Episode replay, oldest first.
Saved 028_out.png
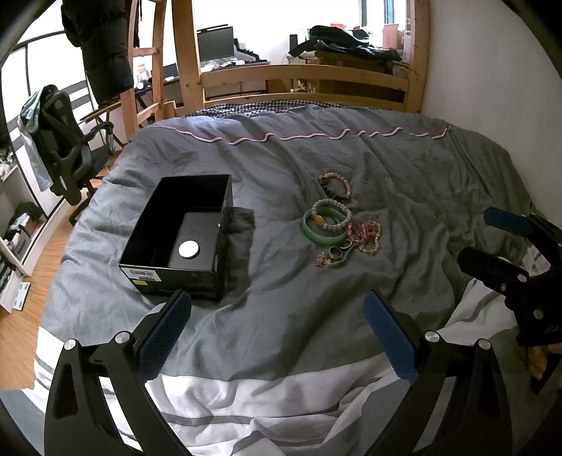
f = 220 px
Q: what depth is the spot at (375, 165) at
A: 396 mm
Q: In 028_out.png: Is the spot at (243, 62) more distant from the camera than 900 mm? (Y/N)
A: Y
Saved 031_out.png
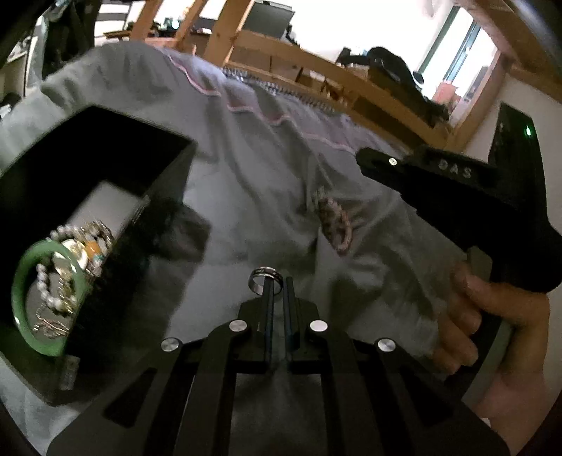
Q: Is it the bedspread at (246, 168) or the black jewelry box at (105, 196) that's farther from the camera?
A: The bedspread
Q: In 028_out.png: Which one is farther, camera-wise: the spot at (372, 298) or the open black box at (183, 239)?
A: The open black box at (183, 239)
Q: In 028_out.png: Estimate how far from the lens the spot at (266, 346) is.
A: 184 mm
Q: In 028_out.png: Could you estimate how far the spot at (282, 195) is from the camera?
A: 361 mm
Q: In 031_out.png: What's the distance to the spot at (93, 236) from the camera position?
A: 116 mm
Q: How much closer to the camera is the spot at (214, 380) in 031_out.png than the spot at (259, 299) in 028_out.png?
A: 187 mm
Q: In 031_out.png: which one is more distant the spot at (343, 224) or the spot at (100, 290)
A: The spot at (343, 224)
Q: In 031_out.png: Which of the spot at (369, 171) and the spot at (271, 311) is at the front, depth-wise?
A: The spot at (271, 311)
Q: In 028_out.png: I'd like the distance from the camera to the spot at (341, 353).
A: 184 mm
